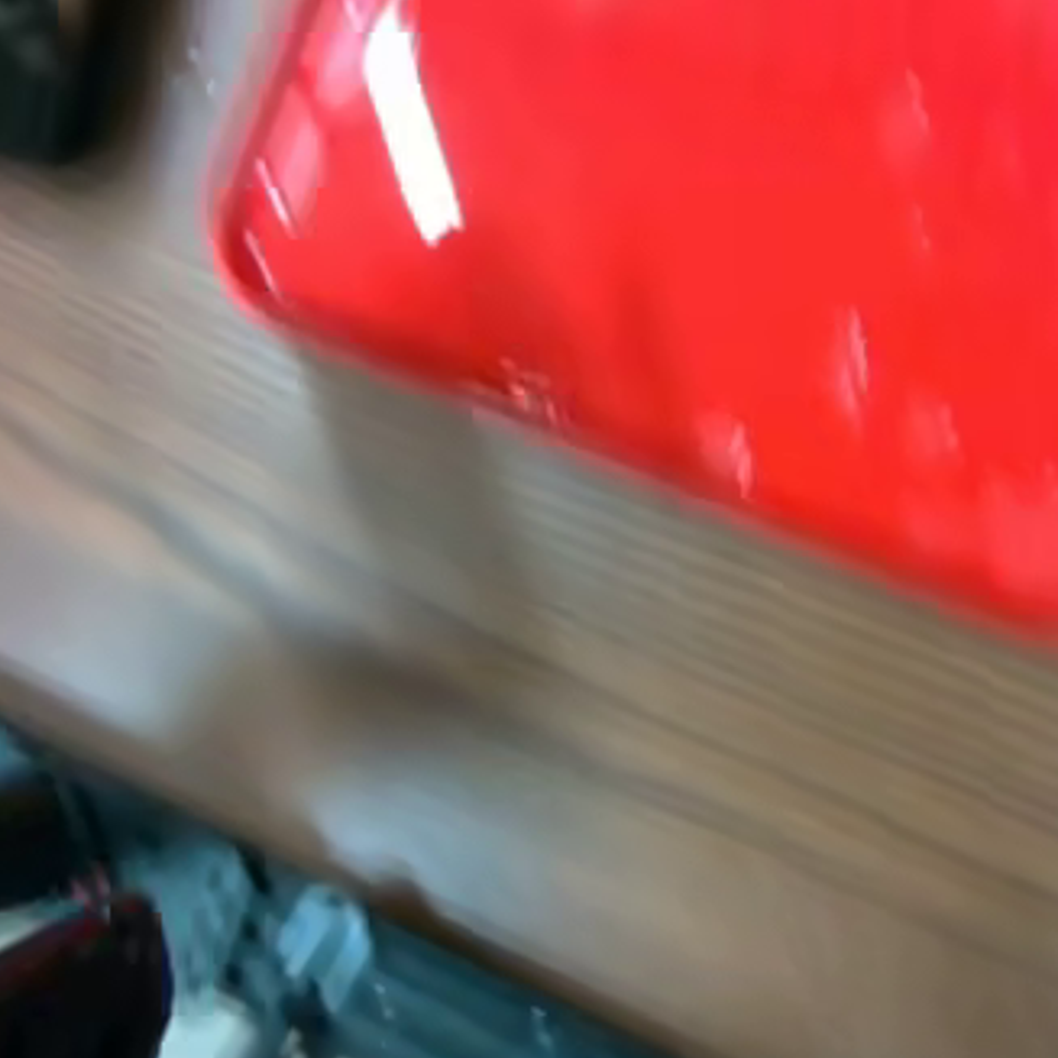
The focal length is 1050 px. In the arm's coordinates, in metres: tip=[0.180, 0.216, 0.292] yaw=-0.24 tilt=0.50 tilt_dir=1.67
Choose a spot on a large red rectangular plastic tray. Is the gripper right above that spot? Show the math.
Large red rectangular plastic tray: at (855, 241)
Going straight down, the gripper lands at: (817, 686)
Offset right in the image ≈ 0.013 m
Offset up in the image ≈ 0.169 m
Image right, in the arm's axes = (cos(yaw), sin(yaw)) = (cos(-0.24), sin(-0.24)) = (0.971, -0.238)
Image up, in the arm's axes = (-sin(yaw), cos(yaw)) = (0.238, 0.971)
Move = offset right · image right + offset up · image up = 0.013 · (0.971, -0.238) + 0.169 · (0.238, 0.971) = (0.053, 0.161) m
Goal = tip + move = (0.180, 0.216) + (0.053, 0.161) = (0.233, 0.377) m
Distance to move = √(0.053² + 0.161²) = 0.169 m
Lined up (within 0.02 m)? 0.169 ≥ 0.02, so no
